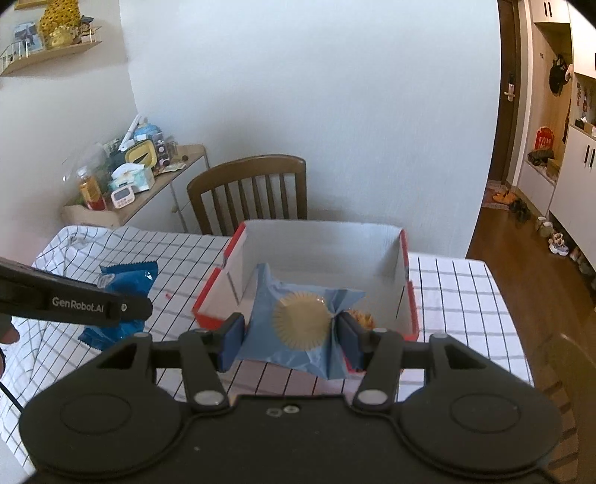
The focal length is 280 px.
Measured from the camera, the closer of the spot at <221, 140> and the spot at <338, 18> is the spot at <338, 18>.
As far as I can tell, the spot at <494, 246> is 1681mm from the camera.
The z-distance from the camera to the spot at <336, 338> is 132mm.
Along the camera's viewing axis, the spot at <385, 261> is 481mm out.
